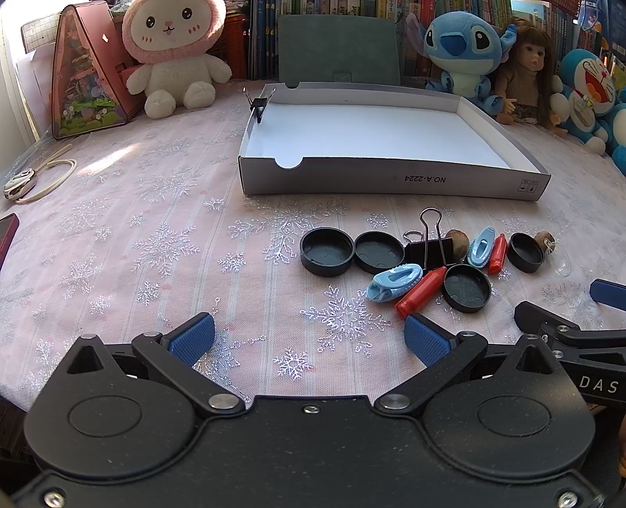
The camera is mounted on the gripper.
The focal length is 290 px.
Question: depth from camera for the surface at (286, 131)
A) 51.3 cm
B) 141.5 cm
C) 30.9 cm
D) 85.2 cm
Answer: C

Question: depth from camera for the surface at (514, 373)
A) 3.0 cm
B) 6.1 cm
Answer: B

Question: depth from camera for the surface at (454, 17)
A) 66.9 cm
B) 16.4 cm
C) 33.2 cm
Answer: C

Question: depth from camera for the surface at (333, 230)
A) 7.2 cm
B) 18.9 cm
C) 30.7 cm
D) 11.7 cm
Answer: B

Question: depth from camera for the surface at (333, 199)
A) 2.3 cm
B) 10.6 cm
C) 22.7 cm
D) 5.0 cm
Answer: C

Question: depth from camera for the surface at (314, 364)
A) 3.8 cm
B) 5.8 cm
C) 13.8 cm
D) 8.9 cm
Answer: C

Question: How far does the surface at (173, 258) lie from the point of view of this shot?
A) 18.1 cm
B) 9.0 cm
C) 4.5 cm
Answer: A

